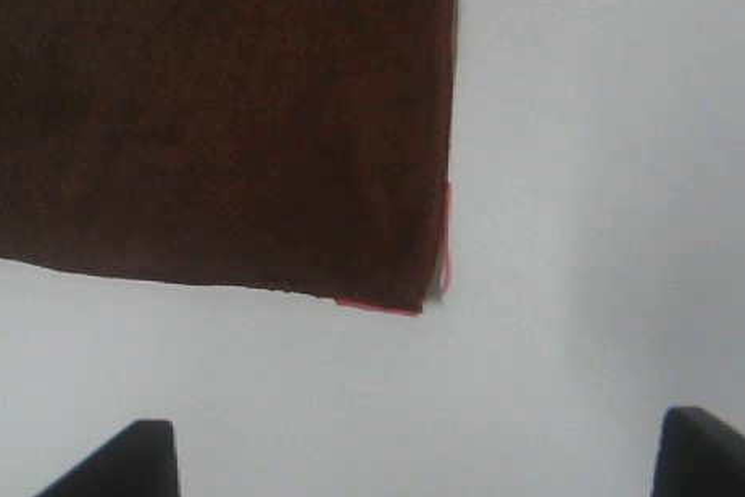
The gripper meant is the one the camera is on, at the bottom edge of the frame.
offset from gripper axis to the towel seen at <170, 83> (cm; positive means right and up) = -7.6, +3.2
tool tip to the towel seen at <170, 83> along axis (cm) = 17.4
